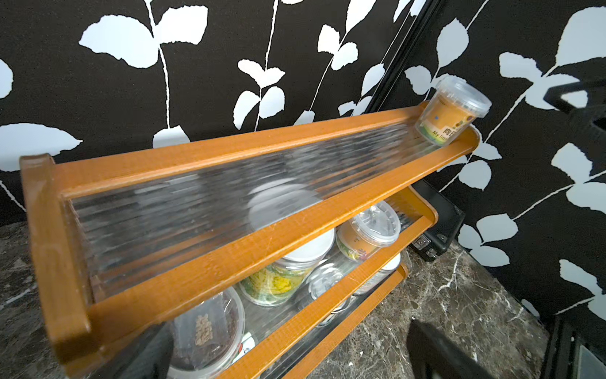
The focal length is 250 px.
The z-distance from the camera to the spot at pixel column 404, row 40 is 750 mm.
Weighing the spot at pixel column 89, row 337 against the spot at pixel column 219, row 84 for camera distance, the nearer is the spot at pixel column 89, row 337.
The depth of the spot at pixel column 33, row 33 is 268 mm.
Of the spot at pixel column 298, row 348 and the spot at pixel column 151, row 256, the shallower in depth is the spot at pixel column 151, row 256.
The spot at pixel column 35, row 132 is at a depth of 328 mm.
